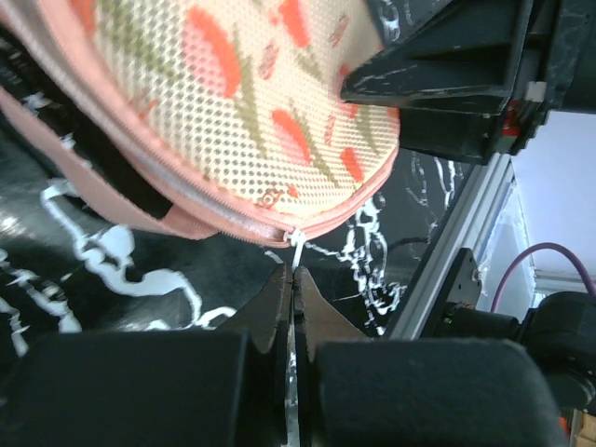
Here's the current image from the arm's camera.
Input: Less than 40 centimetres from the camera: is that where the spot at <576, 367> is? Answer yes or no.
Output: yes
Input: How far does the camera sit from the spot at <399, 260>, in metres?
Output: I'd say 0.317 metres.
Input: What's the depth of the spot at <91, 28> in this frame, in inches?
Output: 4.5 inches, roughly.
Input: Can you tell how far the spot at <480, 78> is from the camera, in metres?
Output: That's 0.158 metres.
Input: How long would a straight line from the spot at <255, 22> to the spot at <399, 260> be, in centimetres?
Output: That's roughly 22.3 centimetres.
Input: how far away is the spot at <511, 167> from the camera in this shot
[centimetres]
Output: Its depth is about 53.8 centimetres.
